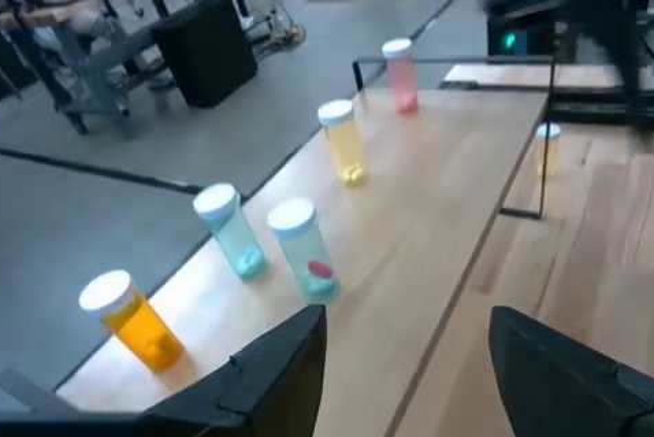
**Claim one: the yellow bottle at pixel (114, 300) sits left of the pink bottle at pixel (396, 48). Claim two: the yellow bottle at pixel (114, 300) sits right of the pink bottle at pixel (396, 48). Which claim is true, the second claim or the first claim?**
The first claim

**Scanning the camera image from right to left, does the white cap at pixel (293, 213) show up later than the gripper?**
Yes

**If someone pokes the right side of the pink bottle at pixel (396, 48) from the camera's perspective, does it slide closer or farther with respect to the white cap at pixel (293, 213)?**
Closer

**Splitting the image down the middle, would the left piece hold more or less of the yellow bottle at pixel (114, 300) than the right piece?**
More

